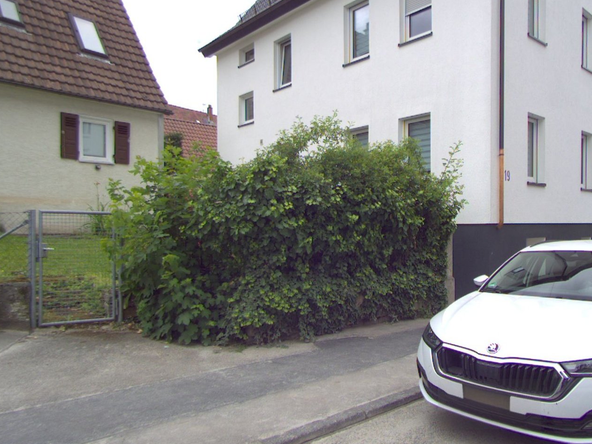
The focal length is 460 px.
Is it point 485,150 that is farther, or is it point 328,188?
point 485,150

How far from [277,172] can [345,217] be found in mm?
1138

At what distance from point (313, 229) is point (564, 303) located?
3.33 m

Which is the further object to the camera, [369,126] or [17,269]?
[369,126]

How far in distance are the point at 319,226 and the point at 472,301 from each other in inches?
107

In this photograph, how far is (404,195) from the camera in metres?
7.42

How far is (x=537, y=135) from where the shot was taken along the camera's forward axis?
1008 cm

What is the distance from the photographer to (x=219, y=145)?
16394 millimetres

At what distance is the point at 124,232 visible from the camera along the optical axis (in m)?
5.79

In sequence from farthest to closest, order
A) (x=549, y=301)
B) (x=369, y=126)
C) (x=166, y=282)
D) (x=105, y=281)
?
(x=369, y=126) > (x=105, y=281) > (x=166, y=282) > (x=549, y=301)

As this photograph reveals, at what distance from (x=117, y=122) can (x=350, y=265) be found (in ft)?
30.2

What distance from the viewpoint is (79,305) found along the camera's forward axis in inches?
274

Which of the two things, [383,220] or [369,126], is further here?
[369,126]

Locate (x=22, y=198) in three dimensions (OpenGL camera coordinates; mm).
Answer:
(-6554, 530, -11516)

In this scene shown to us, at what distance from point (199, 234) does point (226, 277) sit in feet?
2.40

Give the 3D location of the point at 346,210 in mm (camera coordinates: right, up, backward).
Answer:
(716, 155, -6423)

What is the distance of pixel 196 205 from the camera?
5878 millimetres

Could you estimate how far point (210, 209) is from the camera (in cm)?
568

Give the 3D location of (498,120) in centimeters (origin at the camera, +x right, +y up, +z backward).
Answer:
(388, 186, -866)

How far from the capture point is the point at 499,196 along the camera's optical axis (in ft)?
28.9

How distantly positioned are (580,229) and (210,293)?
33.0 feet

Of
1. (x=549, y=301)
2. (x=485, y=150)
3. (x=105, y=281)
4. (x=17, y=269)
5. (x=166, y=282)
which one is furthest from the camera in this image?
(x=485, y=150)

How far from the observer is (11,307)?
586 cm
